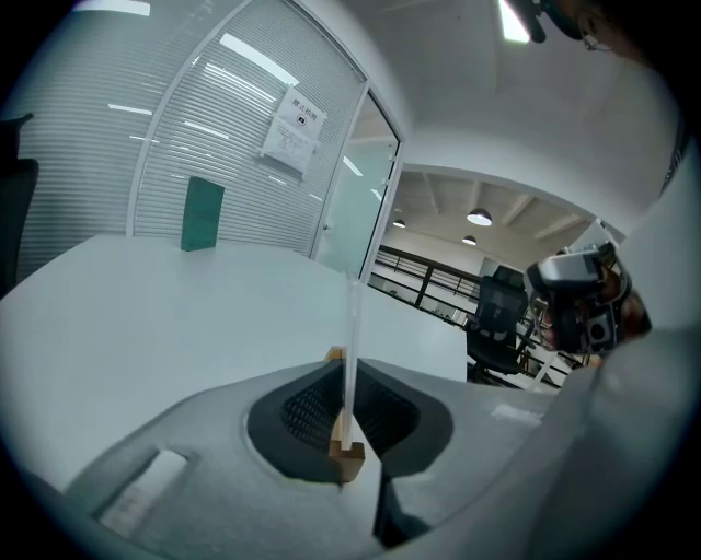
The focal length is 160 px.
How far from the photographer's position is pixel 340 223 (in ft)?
5.244

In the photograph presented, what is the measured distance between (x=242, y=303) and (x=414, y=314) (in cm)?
50.3

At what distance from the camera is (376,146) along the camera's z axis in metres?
1.560

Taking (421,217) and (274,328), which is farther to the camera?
(421,217)

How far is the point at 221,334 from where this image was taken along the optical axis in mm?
200

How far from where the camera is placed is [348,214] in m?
1.659

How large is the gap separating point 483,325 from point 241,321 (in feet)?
6.245

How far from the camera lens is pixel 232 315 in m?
0.250

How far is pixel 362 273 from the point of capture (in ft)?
7.342

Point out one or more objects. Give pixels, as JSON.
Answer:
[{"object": "card", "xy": [351, 329]}, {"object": "wooden holder", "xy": [347, 456]}]

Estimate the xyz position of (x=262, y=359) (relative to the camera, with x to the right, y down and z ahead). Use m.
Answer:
(-0.113, 0.105, 0.188)

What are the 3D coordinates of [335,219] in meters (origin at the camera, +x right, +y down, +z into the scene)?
(-0.129, -0.567, 1.522)

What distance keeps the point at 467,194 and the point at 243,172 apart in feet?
16.969

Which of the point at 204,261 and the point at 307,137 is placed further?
the point at 307,137

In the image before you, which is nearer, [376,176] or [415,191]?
[376,176]

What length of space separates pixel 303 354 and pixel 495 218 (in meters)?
5.937

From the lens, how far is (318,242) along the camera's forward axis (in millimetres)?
1302

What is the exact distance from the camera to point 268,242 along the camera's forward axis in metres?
0.972
